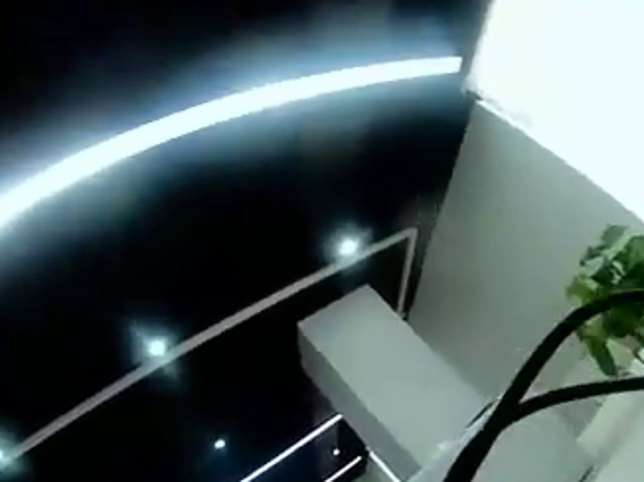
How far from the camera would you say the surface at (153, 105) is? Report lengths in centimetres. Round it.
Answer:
204cm
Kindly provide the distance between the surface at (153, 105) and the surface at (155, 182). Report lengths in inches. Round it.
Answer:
18in
